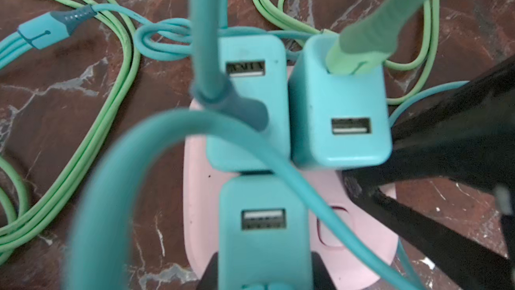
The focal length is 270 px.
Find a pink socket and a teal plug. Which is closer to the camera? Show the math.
Pink socket: at (200, 209), depth ≈ 11.7 cm
Teal plug: at (264, 222), depth ≈ 7.3 cm
Depths: 7.3 < 11.7
Closer to the camera: teal plug
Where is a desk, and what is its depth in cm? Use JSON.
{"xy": [16, 87], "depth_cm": 16.2}
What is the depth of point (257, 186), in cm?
7.5
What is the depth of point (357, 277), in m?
0.115
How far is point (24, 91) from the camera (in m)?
0.162
